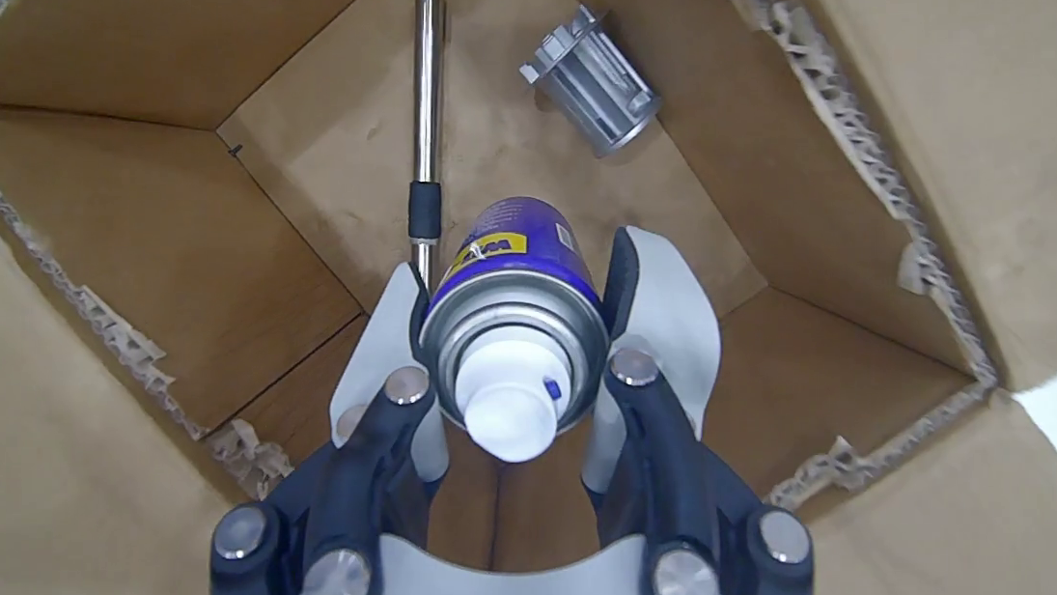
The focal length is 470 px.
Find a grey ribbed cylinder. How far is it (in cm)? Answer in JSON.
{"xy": [594, 93], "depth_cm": 24.1}
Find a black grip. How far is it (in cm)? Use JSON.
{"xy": [425, 211], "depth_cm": 27.1}
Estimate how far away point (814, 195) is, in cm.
17.4
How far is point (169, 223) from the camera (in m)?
0.203
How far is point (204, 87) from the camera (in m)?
0.241
